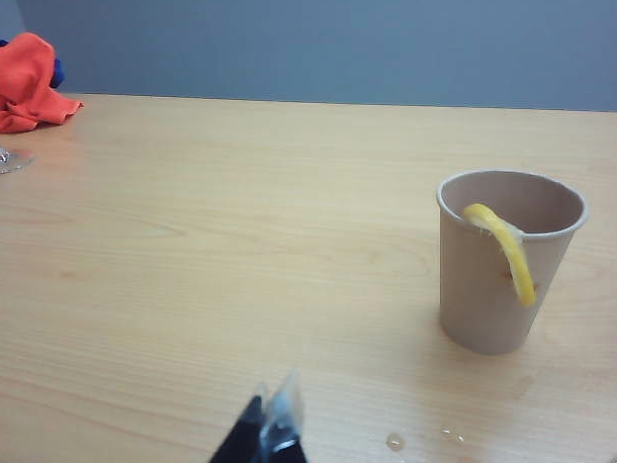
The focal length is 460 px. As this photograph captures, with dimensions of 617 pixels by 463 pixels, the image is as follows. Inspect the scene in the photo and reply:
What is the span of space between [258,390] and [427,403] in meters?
0.10

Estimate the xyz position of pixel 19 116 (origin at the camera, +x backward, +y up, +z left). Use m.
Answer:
(-0.655, 0.163, 0.409)

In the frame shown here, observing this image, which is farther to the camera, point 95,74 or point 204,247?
point 95,74

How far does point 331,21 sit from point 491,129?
3.637 feet

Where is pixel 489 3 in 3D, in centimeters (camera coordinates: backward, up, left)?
(-131.0, 64.9, -51.3)

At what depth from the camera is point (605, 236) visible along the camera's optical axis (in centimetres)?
37.9

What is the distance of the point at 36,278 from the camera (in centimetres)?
36.3

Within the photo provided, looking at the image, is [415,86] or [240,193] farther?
[415,86]

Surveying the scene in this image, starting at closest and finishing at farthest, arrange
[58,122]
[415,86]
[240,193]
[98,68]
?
[240,193]
[58,122]
[415,86]
[98,68]

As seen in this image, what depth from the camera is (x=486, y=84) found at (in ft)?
4.66

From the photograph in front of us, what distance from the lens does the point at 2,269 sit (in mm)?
376

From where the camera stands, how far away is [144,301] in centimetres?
33.4

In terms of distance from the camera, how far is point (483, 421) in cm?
24.2

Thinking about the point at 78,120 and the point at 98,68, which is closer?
the point at 78,120

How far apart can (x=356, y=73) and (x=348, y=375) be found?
1.46 metres

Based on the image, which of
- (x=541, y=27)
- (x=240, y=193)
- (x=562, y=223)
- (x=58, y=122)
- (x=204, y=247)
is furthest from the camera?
(x=541, y=27)

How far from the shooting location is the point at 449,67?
1441 mm

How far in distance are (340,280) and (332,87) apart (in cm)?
141.2

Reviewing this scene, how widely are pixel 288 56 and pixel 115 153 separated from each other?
1.22 m

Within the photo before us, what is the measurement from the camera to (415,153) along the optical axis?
533 mm

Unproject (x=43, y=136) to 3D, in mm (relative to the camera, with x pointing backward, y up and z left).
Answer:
(-634, 129, 362)

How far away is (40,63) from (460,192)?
0.68 metres

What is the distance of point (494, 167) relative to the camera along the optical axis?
494 mm
